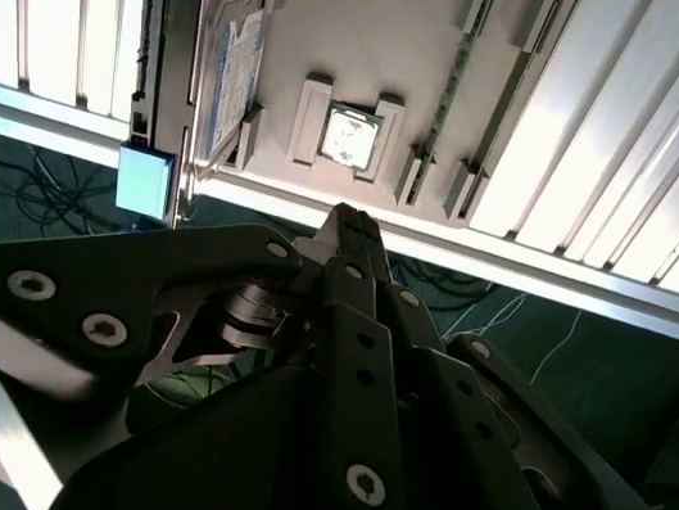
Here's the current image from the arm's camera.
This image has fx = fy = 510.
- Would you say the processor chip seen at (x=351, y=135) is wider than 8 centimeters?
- no
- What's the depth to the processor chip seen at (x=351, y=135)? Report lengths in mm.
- Maybe 326 millimeters.
